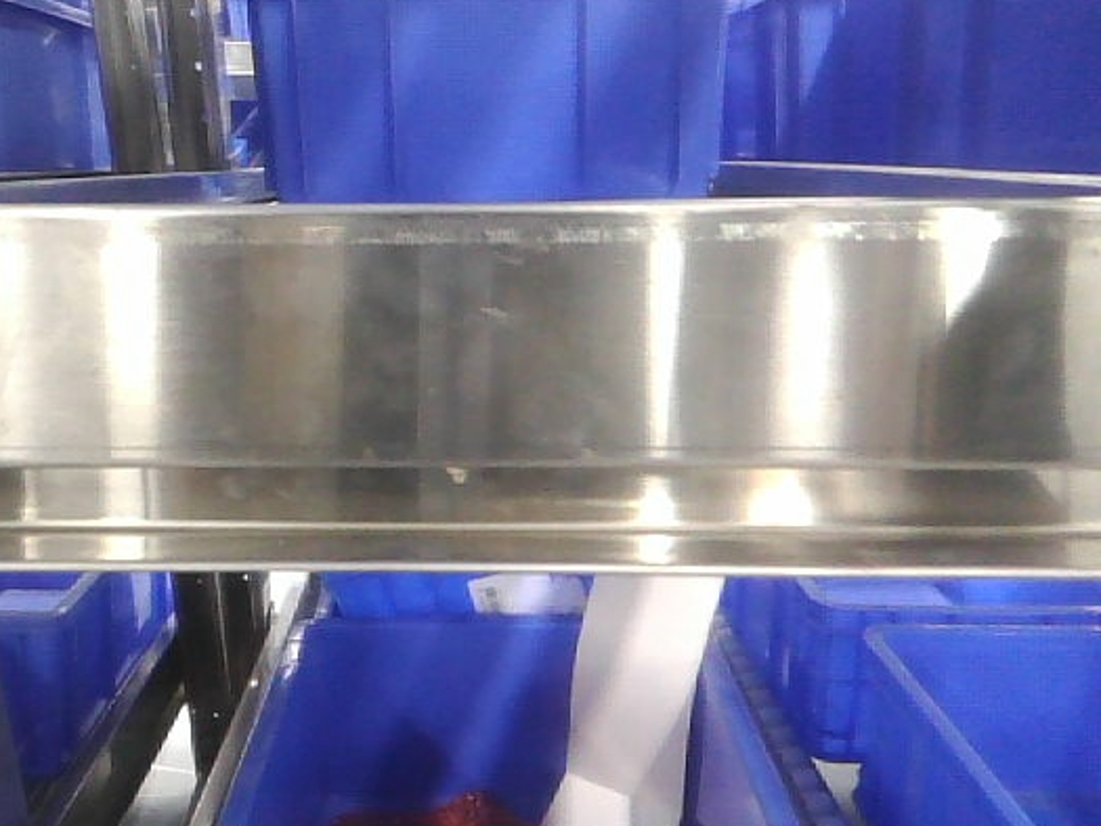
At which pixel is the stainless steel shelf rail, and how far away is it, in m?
(615, 384), 0.272 m
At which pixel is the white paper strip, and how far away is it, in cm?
(649, 634), 84.7 cm
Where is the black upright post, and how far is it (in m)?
(158, 24), 0.989 m
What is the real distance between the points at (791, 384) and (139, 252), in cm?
17.4
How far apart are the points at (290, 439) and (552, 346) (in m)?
0.074
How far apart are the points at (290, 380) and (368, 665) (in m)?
0.666
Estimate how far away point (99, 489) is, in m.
0.316
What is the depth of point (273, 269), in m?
0.268
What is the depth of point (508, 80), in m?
0.739
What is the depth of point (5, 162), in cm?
87.6
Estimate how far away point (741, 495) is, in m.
0.310
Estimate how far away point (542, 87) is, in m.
0.738
